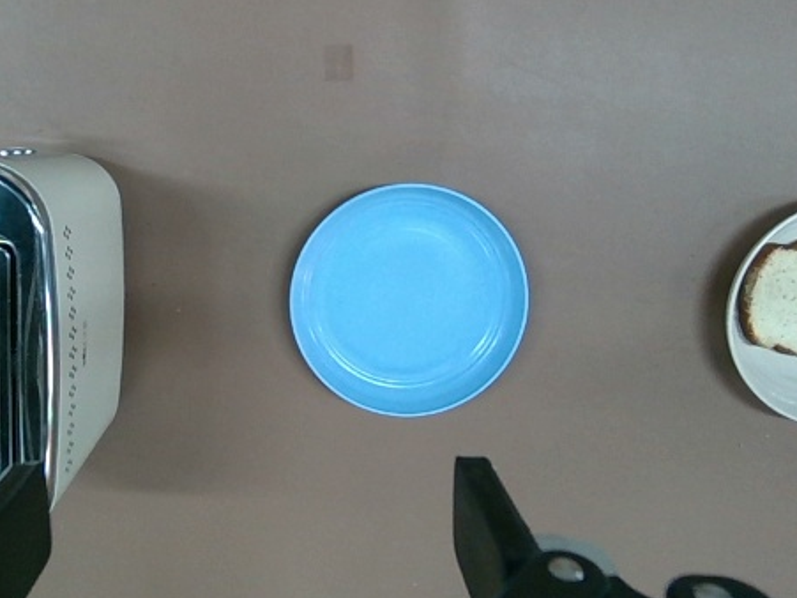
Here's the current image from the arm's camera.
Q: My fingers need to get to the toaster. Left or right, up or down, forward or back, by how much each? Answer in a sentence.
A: It's 163 millimetres to the left, 30 millimetres up and 240 millimetres forward.
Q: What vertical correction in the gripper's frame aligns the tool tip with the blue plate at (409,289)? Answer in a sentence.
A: The gripper's vertical error to the blue plate at (409,289), expressed in its own frame, is 37 millimetres down.
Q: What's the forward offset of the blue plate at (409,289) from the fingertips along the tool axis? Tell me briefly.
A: 421 millimetres ahead.
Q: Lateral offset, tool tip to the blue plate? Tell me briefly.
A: Just about 104 millimetres to the right.
